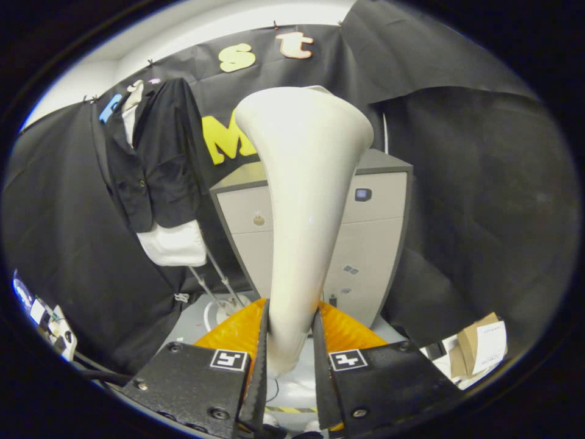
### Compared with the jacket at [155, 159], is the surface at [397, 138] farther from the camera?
Yes.

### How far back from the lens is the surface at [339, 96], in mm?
Maybe 778 mm.

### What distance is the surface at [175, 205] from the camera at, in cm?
It's roughly 54.5 cm from the lens.

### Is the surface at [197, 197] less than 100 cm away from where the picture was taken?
Yes.

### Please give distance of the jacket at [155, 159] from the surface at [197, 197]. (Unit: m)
~0.219 m

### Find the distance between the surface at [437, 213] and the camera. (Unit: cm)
60.8 cm, roughly.

